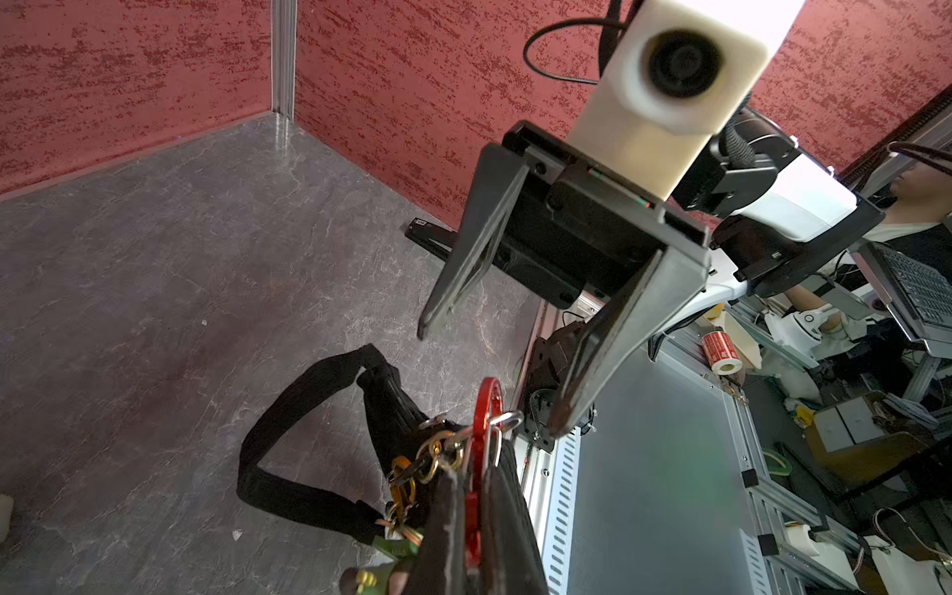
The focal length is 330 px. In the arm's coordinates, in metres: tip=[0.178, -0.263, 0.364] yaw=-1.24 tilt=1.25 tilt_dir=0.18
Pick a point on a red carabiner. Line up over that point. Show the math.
Red carabiner: at (483, 411)
Where the gripper would land: (472, 484)
Error right in the picture ≈ -0.001 m
Error up in the picture ≈ 0.014 m
Picture right, in the arm's axes = (cos(yaw), sin(yaw)) = (cos(-1.24), sin(-1.24)) = (0.325, -0.946)
Picture up, in the arm's axes = (-sin(yaw), cos(yaw)) = (0.946, 0.325)
Move = error right * picture right + error up * picture up = -0.001 * (0.325, -0.946) + 0.014 * (0.946, 0.325) = (0.013, 0.005) m
New position = tip + move = (0.178, -0.263) + (0.013, 0.005) = (0.191, -0.258) m
Distance to move = sqrt(0.013^2 + 0.005^2) = 0.014 m
Lined up already (within 0.02 m)? 0.014 < 0.02, so yes
